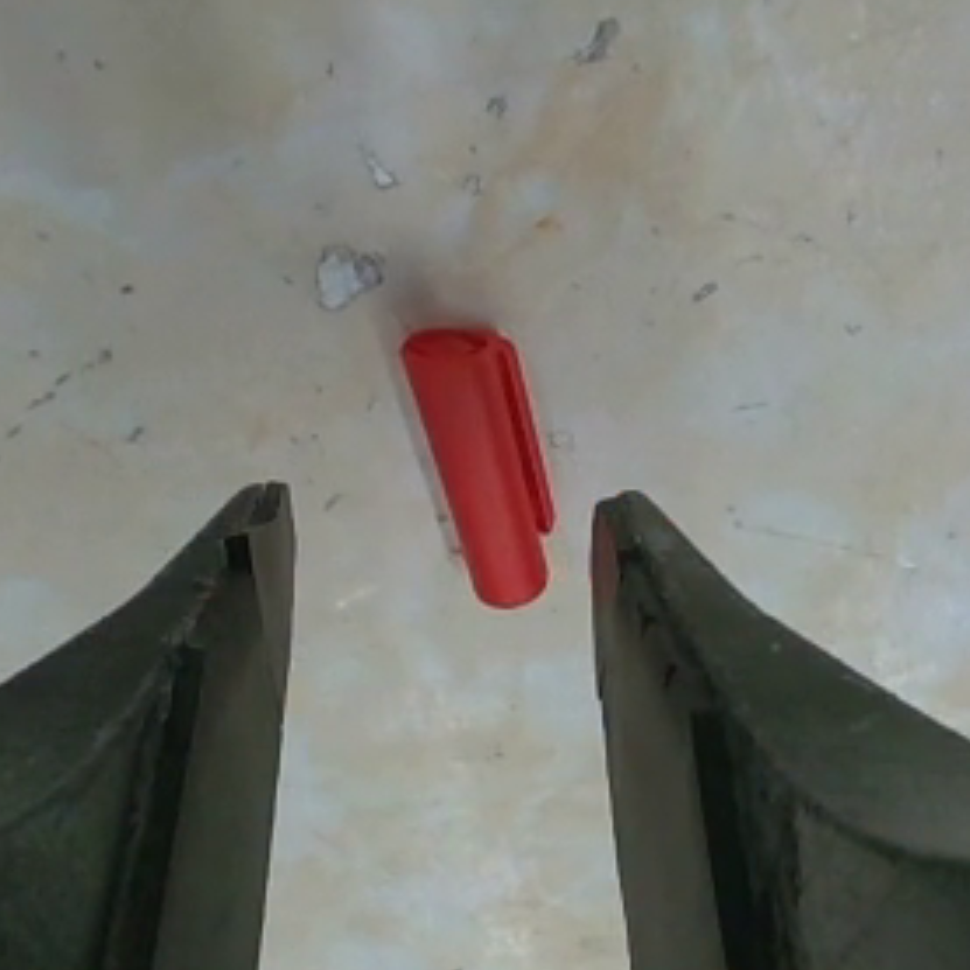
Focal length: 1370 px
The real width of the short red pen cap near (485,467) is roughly 1.4 cm.
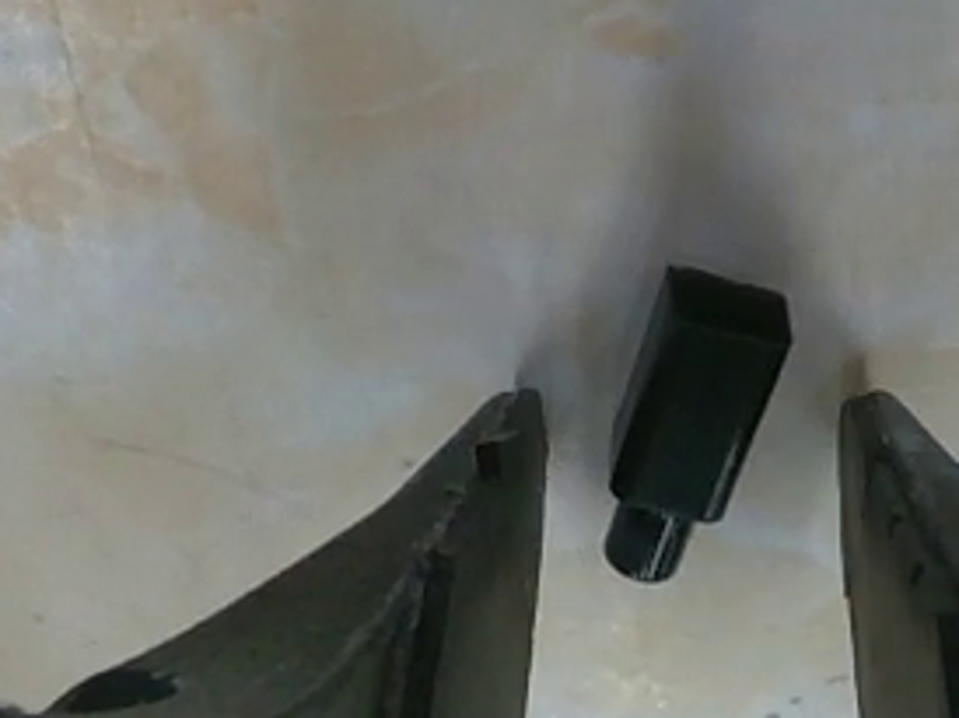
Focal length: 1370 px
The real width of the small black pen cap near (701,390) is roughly 1.4 cm.
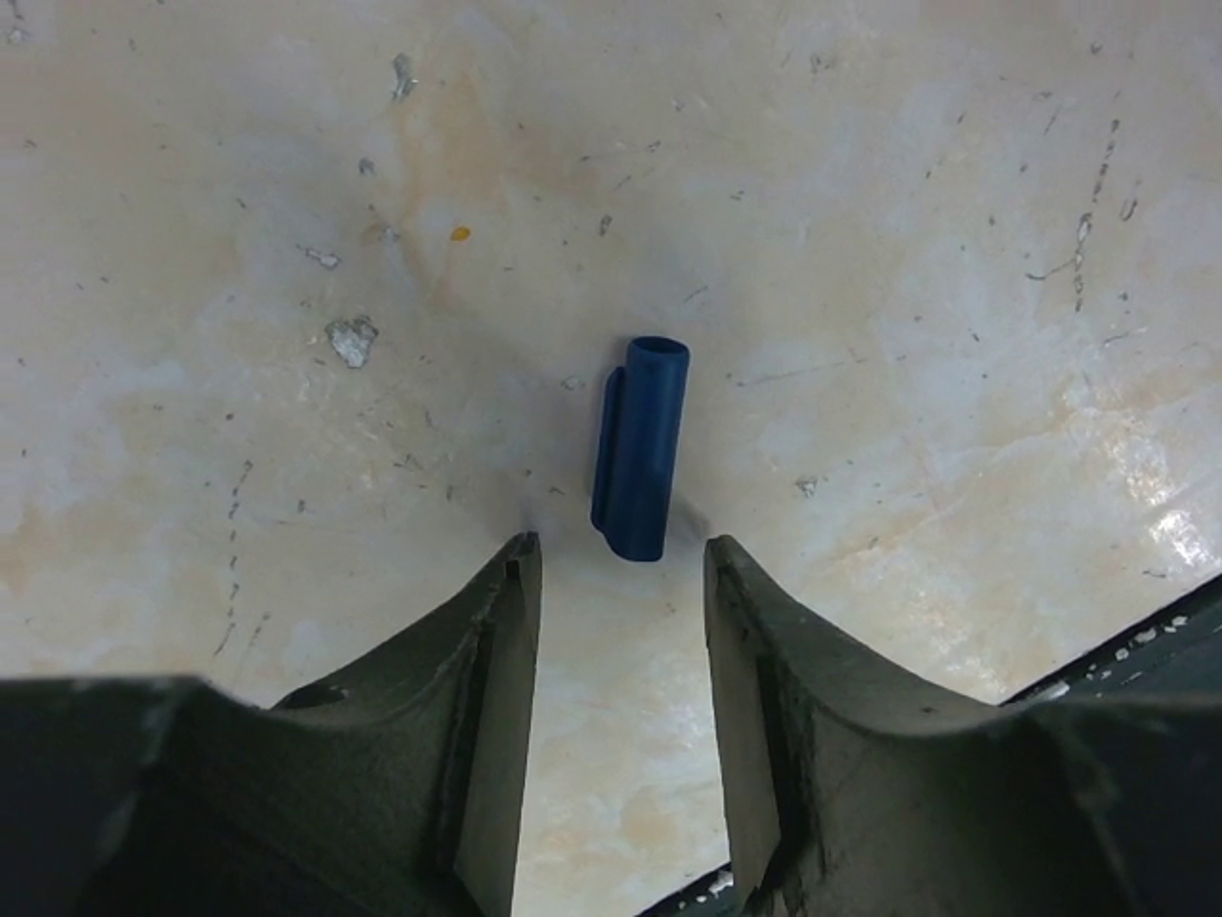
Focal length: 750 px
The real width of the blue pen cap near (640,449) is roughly 1.5 cm.
